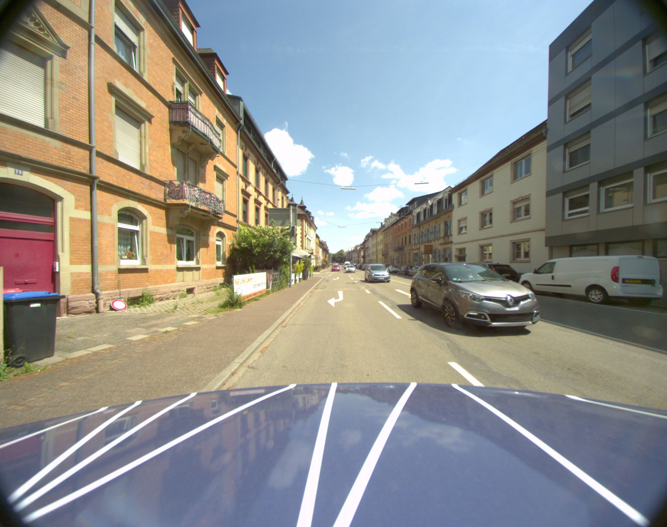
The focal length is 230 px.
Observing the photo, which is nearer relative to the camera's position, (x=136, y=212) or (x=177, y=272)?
(x=136, y=212)

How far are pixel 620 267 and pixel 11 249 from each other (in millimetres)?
17827

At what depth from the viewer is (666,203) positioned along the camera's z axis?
942 centimetres

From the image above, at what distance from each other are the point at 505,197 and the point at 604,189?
7261 millimetres

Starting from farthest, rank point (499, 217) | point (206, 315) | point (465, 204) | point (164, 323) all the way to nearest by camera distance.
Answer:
point (465, 204) → point (499, 217) → point (206, 315) → point (164, 323)

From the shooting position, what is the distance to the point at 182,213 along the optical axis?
32.0ft

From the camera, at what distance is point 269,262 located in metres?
14.8

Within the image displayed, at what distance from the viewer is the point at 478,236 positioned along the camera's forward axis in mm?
22196

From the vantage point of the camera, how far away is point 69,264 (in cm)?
625

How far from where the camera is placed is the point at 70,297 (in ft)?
20.6

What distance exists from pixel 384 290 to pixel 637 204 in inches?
464

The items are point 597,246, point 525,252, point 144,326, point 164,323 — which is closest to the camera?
point 144,326

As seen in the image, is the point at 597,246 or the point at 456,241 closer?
the point at 597,246

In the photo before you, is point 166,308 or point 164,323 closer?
point 164,323

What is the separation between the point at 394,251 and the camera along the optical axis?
53978 millimetres

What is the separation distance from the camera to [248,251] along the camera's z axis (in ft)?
49.2

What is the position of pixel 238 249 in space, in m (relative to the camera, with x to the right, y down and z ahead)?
(-6.50, -1.12, 15.80)

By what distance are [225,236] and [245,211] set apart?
4.27 meters

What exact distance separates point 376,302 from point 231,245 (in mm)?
10379

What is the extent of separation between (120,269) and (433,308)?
10.2 metres

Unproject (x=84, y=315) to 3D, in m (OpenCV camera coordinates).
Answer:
(-6.92, 1.35, 6.46)

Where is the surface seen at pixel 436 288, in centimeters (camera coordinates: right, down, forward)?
(266, 58, 616)

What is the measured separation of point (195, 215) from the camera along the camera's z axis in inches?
412
